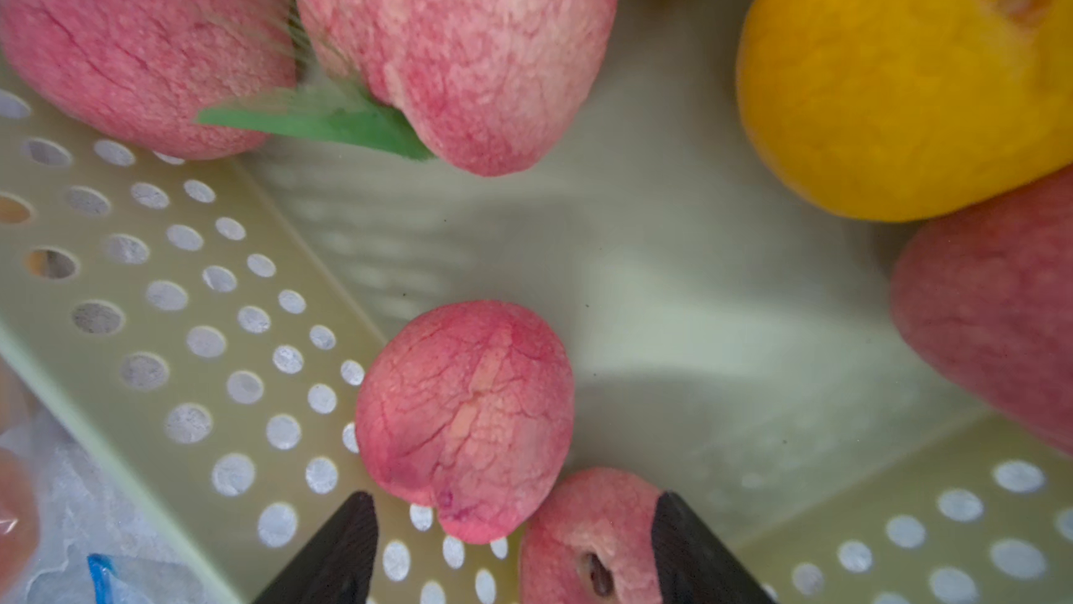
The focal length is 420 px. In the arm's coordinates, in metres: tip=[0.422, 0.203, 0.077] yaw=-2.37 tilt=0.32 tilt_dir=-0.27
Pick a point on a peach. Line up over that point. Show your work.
Peach: pixel (464, 416)
Going straight down, the gripper lands at: (527, 486)
Error right in the image ≈ -0.016 m
Error up in the image ≈ 0.018 m
Image right, in the arm's axes = (cos(yaw), sin(yaw)) = (cos(-2.37), sin(-2.37)) = (-0.717, -0.697)
Image up, in the arm's axes = (-sin(yaw), cos(yaw)) = (0.697, -0.717)
Move = error right × image right + error up × image up = -0.016 × (-0.717, -0.697) + 0.018 × (0.697, -0.717) = (0.024, -0.002) m
Target = tip + move = (0.422, 0.203) + (0.024, -0.002) = (0.446, 0.201) m
Length of the move = √(0.024² + (-0.002)²) = 0.024 m
Lined up already (within 0.02 m)? 0.024 ≥ 0.02, so no
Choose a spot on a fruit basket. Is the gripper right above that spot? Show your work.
Fruit basket: pixel (192, 301)
Going straight down, the gripper lands at: (527, 486)
Error right in the image ≈ -0.094 m
Error up in the image ≈ 0.041 m
Image right, in the arm's axes = (cos(yaw), sin(yaw)) = (cos(-2.37), sin(-2.37)) = (-0.717, -0.697)
Image up, in the arm's axes = (-sin(yaw), cos(yaw)) = (0.697, -0.717)
Move = error right × image right + error up × image up = -0.094 × (-0.717, -0.697) + 0.041 × (0.697, -0.717) = (0.096, 0.036) m
Target = tip + move = (0.422, 0.203) + (0.096, 0.036) = (0.518, 0.239) m
Length of the move = √(0.096² + 0.036²) = 0.103 m
Lined up (within 0.02 m)? 0.103 ≥ 0.02, so no
